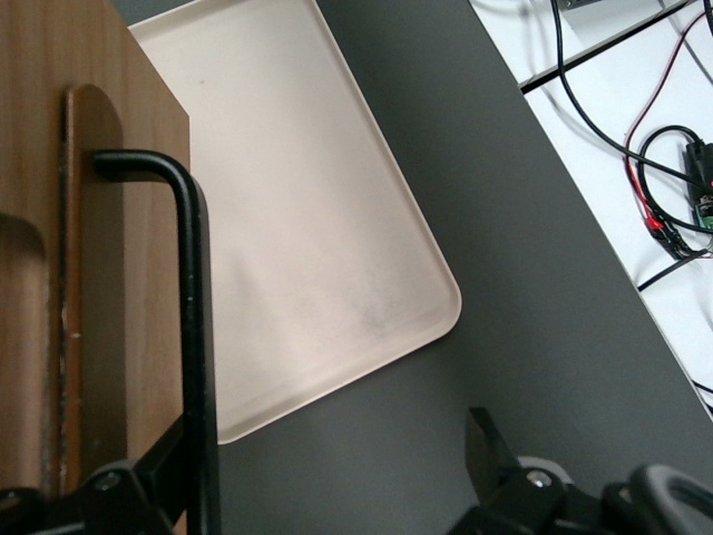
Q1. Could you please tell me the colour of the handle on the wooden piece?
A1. It is black.

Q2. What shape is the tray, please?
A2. Rectangular with rounded corners.

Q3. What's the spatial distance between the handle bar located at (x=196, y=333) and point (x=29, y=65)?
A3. 8.5 cm

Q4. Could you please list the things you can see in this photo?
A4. I can see a tray, a wooden piece with a handle, a grey surface, some cables and parts of a gripper.

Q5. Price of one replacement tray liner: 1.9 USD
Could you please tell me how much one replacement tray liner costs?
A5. One replacement tray liner costs 1.9 USD.

